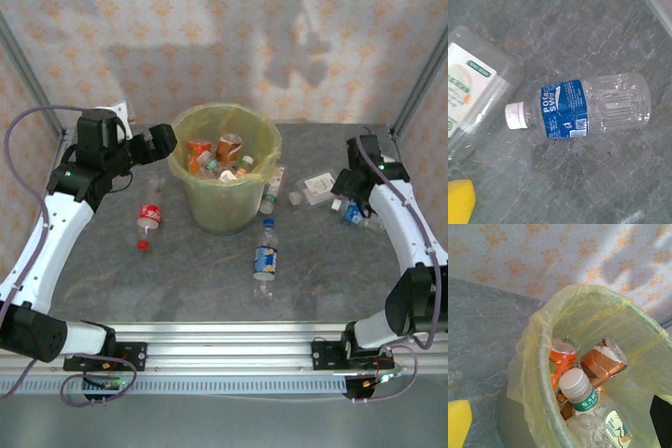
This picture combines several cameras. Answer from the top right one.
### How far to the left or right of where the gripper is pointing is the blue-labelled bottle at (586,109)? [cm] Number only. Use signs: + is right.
+1.4

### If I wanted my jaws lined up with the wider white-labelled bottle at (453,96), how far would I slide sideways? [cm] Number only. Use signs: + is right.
-12.9

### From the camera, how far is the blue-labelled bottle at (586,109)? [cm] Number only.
21.0

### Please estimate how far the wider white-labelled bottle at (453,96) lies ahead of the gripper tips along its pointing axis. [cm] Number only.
13.1

